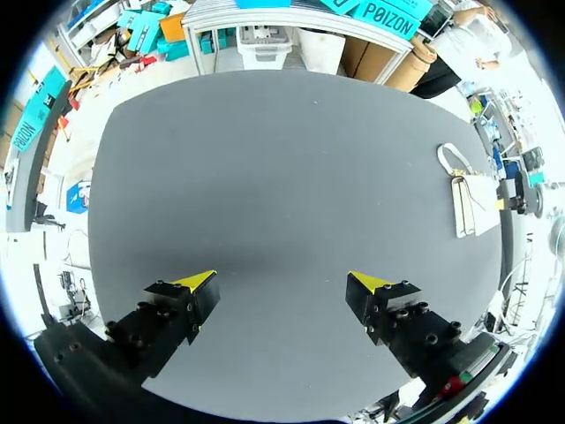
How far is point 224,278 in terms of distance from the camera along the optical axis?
213 millimetres

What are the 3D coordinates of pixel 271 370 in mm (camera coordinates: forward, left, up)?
(196, 15, -231)

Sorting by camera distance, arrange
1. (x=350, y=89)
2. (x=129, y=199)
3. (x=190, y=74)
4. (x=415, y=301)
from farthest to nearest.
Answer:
(x=190, y=74), (x=350, y=89), (x=129, y=199), (x=415, y=301)

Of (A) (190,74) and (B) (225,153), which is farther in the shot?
(A) (190,74)

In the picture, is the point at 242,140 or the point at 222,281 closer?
the point at 222,281

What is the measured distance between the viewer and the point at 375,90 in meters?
0.302

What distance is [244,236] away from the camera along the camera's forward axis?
0.225 meters

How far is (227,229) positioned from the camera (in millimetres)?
224

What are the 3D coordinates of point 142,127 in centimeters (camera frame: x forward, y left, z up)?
(23.0, 23.8, 14.1)

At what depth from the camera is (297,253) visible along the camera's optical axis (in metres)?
0.229

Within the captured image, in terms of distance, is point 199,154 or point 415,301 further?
point 199,154

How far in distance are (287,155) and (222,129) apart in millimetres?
104

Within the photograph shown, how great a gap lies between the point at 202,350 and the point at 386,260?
0.977 feet

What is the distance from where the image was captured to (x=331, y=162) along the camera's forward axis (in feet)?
0.838

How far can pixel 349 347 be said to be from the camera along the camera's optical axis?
0.213 m

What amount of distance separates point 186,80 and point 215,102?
99 mm

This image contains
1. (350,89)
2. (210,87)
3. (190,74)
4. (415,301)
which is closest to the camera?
(415,301)

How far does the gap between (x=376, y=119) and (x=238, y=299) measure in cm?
36.7

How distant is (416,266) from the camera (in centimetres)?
24.7

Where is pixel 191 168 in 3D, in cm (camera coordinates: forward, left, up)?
(23.0, 12.4, 5.7)

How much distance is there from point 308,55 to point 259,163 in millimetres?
1216

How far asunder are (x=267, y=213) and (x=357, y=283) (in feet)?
0.510

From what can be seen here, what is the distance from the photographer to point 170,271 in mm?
205
